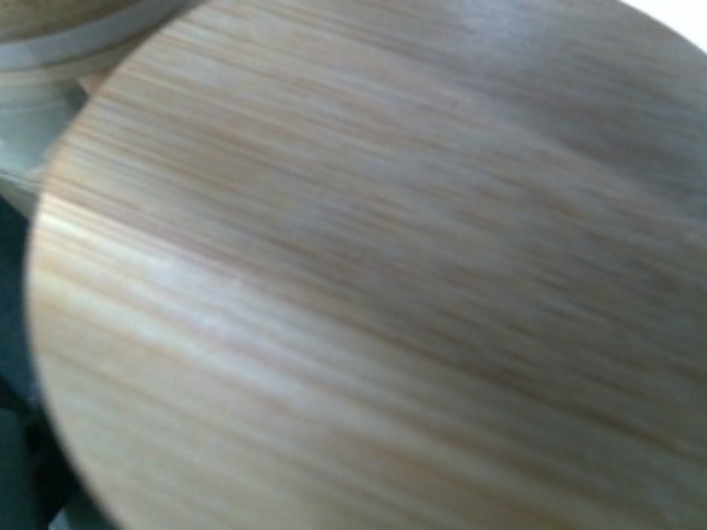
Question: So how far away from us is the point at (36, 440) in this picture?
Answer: About 2.6 inches.

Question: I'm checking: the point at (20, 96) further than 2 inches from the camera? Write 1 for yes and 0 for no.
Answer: 1

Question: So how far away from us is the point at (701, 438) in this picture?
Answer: About 1.3 inches.

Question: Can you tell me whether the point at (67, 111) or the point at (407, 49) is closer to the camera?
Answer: The point at (407, 49).

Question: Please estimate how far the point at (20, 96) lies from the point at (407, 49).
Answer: About 2.4 inches.

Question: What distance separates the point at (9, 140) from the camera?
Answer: About 3.3 inches.

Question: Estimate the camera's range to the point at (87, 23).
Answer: About 2.6 inches.

